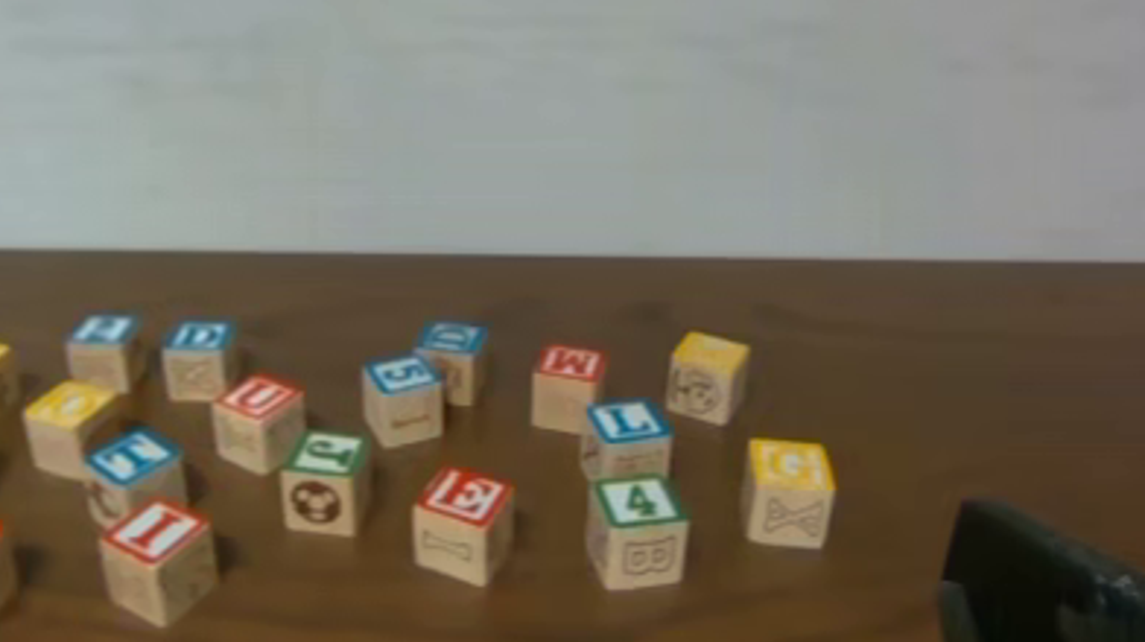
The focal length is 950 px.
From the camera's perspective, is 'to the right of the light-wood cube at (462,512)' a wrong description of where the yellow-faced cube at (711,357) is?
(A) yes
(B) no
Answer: (B) no
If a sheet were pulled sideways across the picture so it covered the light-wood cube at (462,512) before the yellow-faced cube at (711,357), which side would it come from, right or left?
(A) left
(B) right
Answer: (A) left
